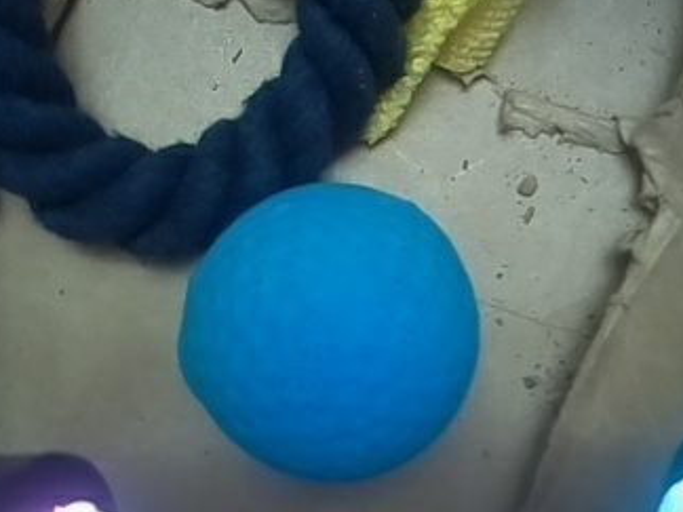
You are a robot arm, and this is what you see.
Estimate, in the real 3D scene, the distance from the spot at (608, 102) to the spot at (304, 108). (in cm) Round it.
roughly 5cm
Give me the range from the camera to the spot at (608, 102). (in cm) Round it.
roughly 12cm
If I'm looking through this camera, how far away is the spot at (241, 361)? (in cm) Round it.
roughly 9cm
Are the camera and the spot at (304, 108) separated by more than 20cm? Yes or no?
no
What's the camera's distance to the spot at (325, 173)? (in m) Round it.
roughly 0.12m
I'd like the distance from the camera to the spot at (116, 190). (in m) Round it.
roughly 0.11m
